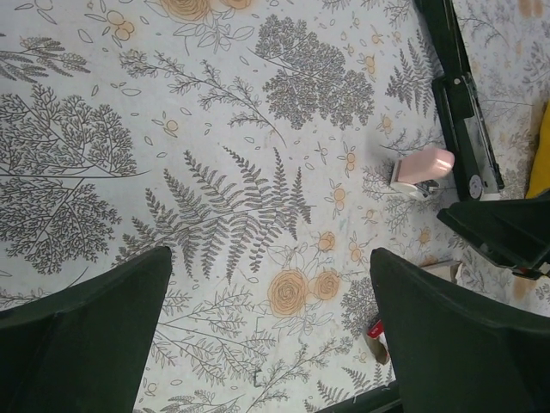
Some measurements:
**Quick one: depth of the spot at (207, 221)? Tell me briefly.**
Looks like 24 cm.

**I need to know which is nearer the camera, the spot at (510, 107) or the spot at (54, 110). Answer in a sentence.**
The spot at (54, 110) is closest.

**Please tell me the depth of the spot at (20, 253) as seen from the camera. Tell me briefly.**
Looks like 19 cm.

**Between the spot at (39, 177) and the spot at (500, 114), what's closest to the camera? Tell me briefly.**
Closer: the spot at (39, 177)

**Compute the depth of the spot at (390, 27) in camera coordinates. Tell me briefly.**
Around 33 cm.

